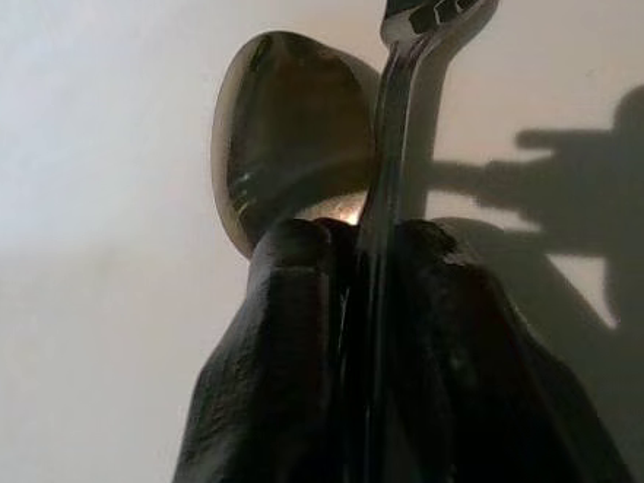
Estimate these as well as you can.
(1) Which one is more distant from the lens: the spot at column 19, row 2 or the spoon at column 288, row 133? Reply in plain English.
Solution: The spot at column 19, row 2, I'd say.
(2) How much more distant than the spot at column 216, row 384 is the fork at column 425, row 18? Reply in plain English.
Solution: 2.3 in farther.
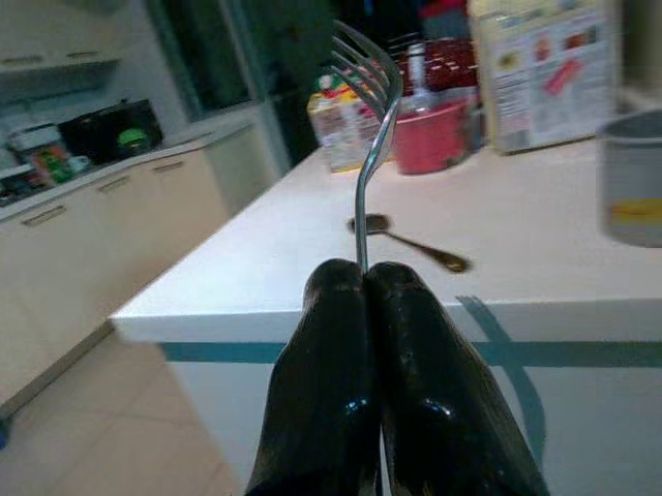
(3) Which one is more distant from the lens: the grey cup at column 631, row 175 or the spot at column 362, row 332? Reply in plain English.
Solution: The grey cup at column 631, row 175, I'd say.
